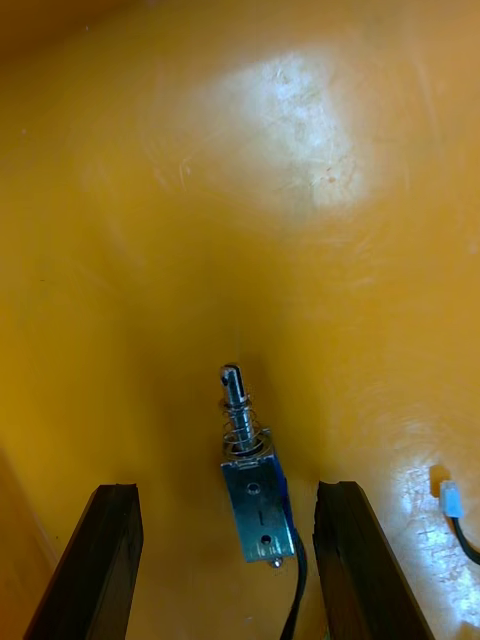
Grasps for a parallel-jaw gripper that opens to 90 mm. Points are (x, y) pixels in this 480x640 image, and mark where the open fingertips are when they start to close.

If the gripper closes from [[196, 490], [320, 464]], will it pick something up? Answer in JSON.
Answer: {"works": true}

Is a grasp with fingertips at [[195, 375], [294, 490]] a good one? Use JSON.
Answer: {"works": false, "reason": "finger_hits_object"}

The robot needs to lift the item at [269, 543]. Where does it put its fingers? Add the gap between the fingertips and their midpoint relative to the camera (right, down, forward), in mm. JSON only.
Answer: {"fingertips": [[187, 473], [323, 449]], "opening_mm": 38, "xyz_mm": [7, 41, 107]}

